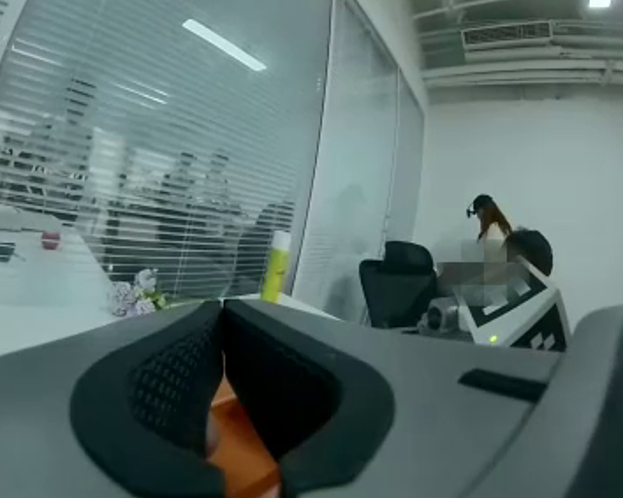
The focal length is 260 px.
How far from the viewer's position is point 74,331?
36.5 centimetres

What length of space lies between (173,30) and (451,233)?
3013 mm

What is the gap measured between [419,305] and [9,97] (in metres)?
1.455

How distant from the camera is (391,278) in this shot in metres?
1.484

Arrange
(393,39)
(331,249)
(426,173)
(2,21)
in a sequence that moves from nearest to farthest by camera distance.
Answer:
(2,21), (331,249), (393,39), (426,173)

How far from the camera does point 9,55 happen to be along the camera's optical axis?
0.572 ft

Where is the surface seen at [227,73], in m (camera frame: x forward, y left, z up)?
(0.607, 0.207, 0.487)

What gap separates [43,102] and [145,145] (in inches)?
9.51

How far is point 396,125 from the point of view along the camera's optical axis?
76.50 inches

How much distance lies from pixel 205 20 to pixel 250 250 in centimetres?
72.3

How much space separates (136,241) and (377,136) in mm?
1524

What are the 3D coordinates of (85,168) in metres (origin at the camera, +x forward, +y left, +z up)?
(0.380, 0.440, 0.143)

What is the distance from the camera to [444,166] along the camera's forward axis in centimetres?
284.7

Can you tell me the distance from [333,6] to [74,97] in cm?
124.3

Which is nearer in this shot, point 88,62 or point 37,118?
point 37,118

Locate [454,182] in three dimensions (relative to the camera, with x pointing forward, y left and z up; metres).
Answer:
(2.820, -1.544, 0.623)

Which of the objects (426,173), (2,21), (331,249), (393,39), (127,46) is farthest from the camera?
(426,173)

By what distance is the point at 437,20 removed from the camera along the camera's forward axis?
2.302 m

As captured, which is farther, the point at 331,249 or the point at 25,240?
the point at 331,249

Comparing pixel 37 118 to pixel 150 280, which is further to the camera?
pixel 150 280

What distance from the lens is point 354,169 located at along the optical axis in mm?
1402

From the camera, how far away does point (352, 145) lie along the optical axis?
133.2cm

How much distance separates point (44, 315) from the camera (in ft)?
1.150
